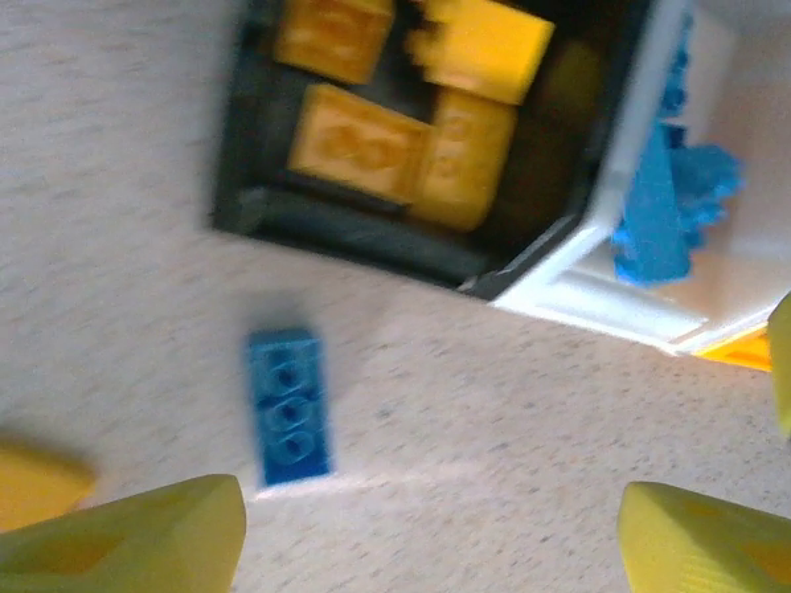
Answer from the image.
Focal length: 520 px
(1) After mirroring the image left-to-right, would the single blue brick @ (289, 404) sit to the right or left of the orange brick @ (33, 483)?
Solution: Left.
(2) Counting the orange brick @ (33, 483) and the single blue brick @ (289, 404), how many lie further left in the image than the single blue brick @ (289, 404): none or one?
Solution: One.
